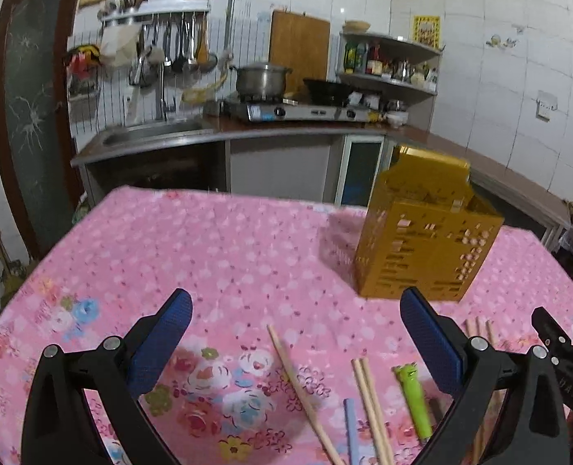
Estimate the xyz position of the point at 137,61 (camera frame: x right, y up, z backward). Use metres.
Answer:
(-0.654, 0.726, -0.767)

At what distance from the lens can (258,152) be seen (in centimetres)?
105.9

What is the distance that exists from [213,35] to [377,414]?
1601 millimetres

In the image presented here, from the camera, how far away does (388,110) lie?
1.626 metres

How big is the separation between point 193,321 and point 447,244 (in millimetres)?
279

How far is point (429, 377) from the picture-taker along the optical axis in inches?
7.58

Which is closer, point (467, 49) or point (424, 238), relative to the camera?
point (424, 238)

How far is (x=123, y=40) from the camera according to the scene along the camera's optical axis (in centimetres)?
74.3

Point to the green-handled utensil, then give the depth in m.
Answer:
[413,394], 0.173 m

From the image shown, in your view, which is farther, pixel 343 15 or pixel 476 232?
pixel 343 15

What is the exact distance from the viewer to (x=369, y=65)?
54.71 inches

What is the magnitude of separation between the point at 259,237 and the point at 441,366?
31.7 cm

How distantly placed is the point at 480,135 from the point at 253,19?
1.606 meters

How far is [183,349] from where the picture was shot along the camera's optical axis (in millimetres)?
208

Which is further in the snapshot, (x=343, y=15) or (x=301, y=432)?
(x=343, y=15)

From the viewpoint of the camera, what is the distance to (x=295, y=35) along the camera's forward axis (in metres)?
1.244

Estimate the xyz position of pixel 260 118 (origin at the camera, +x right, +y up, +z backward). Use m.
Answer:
(-0.113, 0.471, -0.977)

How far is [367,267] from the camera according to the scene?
10.82 inches
